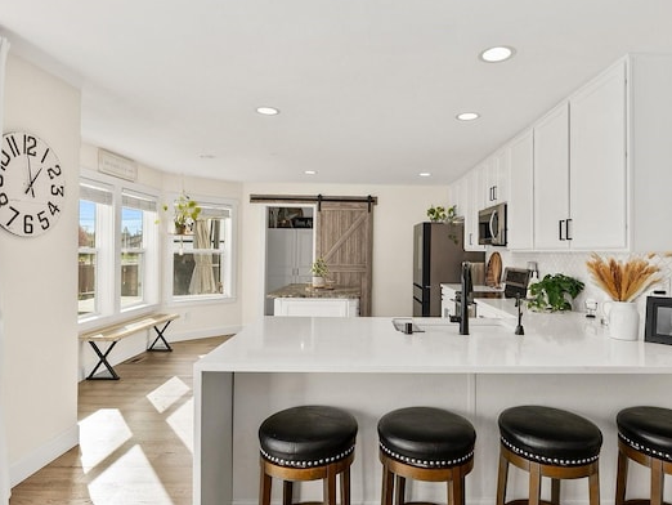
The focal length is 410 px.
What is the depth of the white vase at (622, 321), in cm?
205.7
